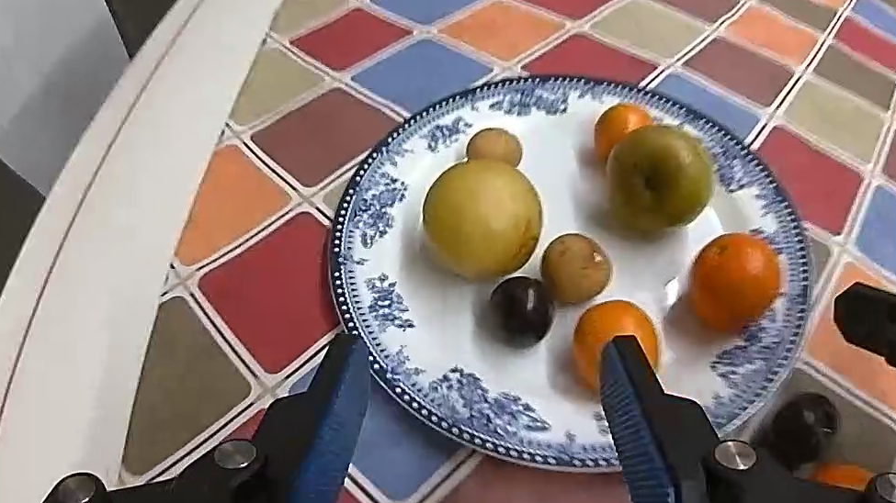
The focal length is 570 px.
Turn the picture upside down. Is the small orange near (x=738, y=271) now to the right or left of the dark purple fruit near (x=518, y=304)?
(A) right (B) left
B
After mirroring the image top-to-bottom, is the small orange near (x=738, y=271) on the left or right side?
(A) right (B) left
A
